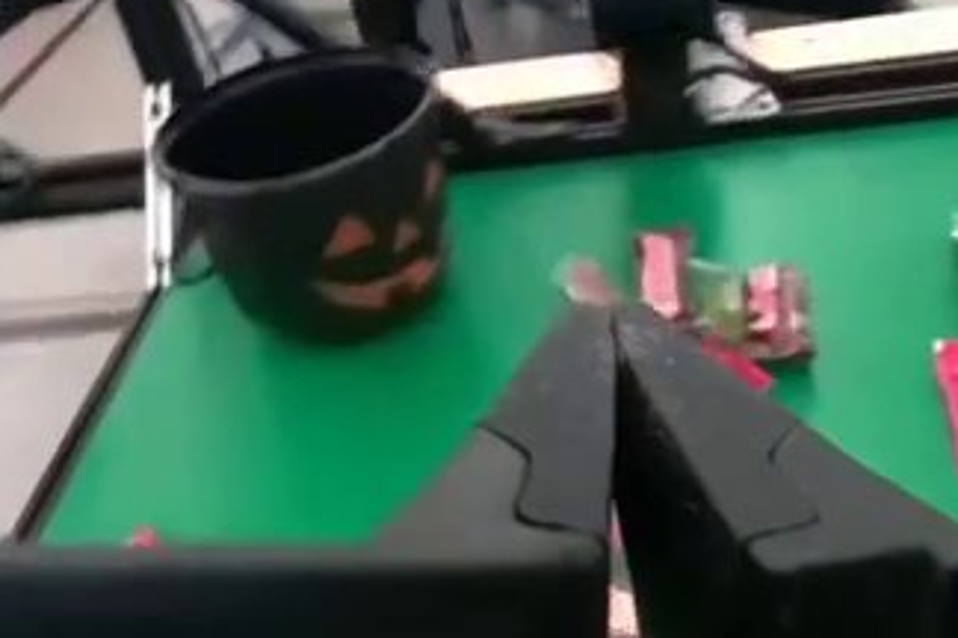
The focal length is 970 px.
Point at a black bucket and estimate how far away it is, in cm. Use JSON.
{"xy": [311, 184], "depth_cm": 50.2}
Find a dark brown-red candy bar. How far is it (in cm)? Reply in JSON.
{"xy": [779, 341], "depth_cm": 50.5}
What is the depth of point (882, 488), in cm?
6.6
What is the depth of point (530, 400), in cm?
8.1
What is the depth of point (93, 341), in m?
2.030
